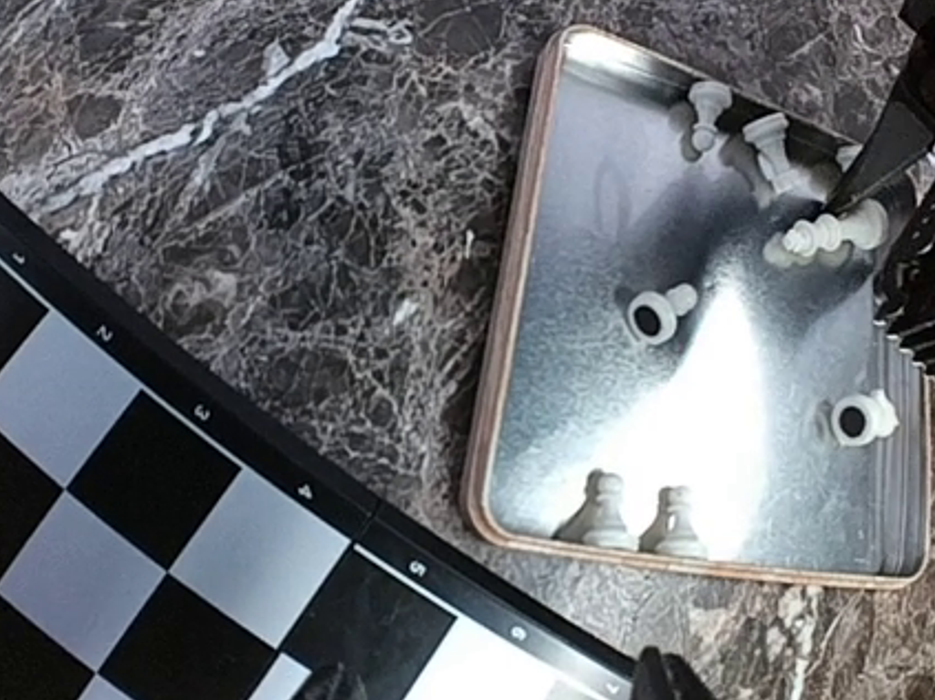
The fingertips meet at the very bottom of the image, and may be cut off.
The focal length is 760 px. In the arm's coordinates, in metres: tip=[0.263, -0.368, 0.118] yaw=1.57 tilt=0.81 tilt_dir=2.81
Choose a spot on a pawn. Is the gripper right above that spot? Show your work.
Pawn: pixel (670, 537)
Going straight down, the gripper lands at: (384, 628)
Offset right in the image ≈ 0.084 m
Offset up in the image ≈ 0.021 m
Image right, in the arm's axes = (cos(yaw), sin(yaw)) = (cos(1.57), sin(1.57)) = (0.001, 1.000)
Image up, in the arm's axes = (-sin(yaw), cos(yaw)) = (-1.000, 0.001)
Move = offset right × image right + offset up × image up = 0.084 × (0.001, 1.000) + 0.021 × (-1.000, 0.001) = (-0.021, 0.084) m
Target = tip + move = (0.263, -0.368) + (-0.021, 0.084) = (0.242, -0.284) m
Distance to move = √((-0.021)² + 0.084²) = 0.087 m
Lined up (within 0.02 m)? 0.087 ≥ 0.02, so no
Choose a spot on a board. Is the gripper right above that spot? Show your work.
Board: pixel (76, 570)
Going straight down, the gripper lands at: (384, 628)
Offset right in the image ≈ -0.075 m
Offset up in the image ≈ 0.010 m
Image right, in the arm's axes = (cos(yaw), sin(yaw)) = (cos(1.57), sin(1.57)) = (0.001, 1.000)
Image up, in the arm's axes = (-sin(yaw), cos(yaw)) = (-1.000, 0.001)
Move = offset right × image right + offset up × image up = -0.075 × (0.001, 1.000) + 0.010 × (-1.000, 0.001) = (-0.010, -0.075) m
Target = tip + move = (0.263, -0.368) + (-0.010, -0.075) = (0.253, -0.443) m
Distance to move = √((-0.010)² + (-0.075)²) = 0.076 m
Lined up (within 0.02 m)? 0.076 ≥ 0.02, so no
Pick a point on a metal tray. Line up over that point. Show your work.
Metal tray: pixel (719, 411)
Going straight down, the gripper lands at: (384, 628)
Offset right in the image ≈ 0.110 m
Offset up in the image ≈ 0.060 m
Image right, in the arm's axes = (cos(yaw), sin(yaw)) = (cos(1.57), sin(1.57)) = (0.001, 1.000)
Image up, in the arm's axes = (-sin(yaw), cos(yaw)) = (-1.000, 0.001)
Move = offset right × image right + offset up × image up = 0.110 × (0.001, 1.000) + 0.060 × (-1.000, 0.001) = (-0.060, 0.110) m
Target = tip + move = (0.263, -0.368) + (-0.060, 0.110) = (0.203, -0.258) m
Distance to move = √((-0.060)² + 0.110²) = 0.125 m
Lined up before moving (within 0.02 m)? 0.125 ≥ 0.02, so no
